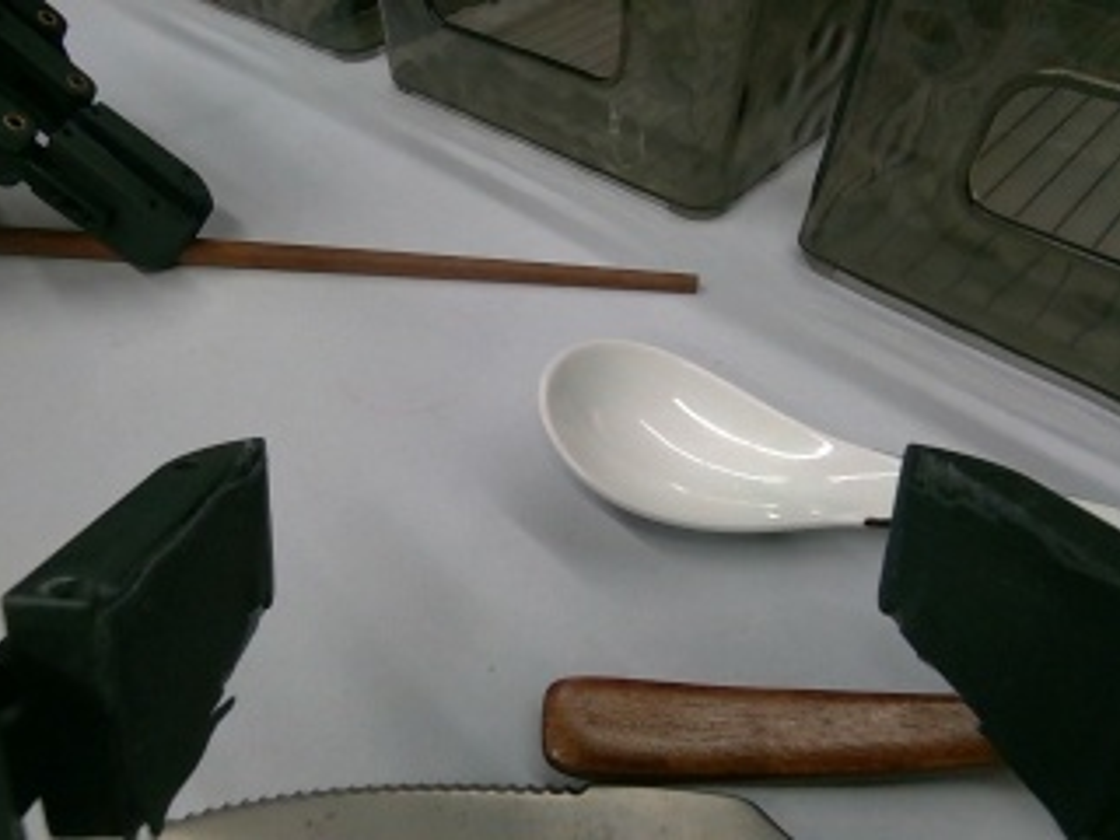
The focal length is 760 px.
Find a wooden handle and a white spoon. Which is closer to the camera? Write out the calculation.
Wooden handle: pixel (757, 729), depth: about 12.3 cm
White spoon: pixel (698, 449), depth: about 15.9 cm
Depths: 12.3 < 15.9
Closer: wooden handle
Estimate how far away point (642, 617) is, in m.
0.143
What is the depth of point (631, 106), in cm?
21.6
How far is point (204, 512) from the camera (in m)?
0.070
